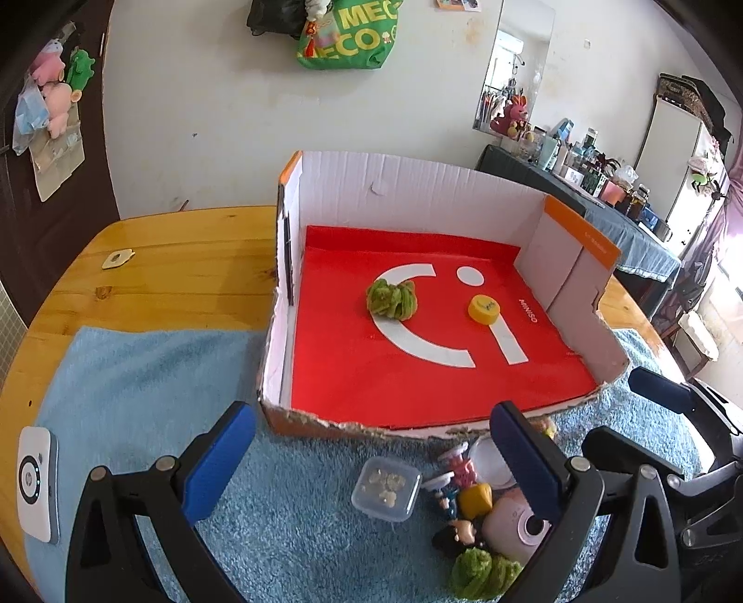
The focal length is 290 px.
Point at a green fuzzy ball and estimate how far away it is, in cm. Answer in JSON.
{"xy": [391, 299], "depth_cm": 21.7}
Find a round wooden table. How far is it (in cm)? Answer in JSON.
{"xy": [176, 274], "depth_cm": 25.0}
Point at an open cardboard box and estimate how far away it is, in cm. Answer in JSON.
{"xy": [418, 195], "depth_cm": 26.4}
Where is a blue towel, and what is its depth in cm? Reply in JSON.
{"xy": [153, 394], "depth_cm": 15.3}
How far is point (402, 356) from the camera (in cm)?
20.6
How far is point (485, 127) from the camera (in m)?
1.01
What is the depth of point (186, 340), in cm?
18.7
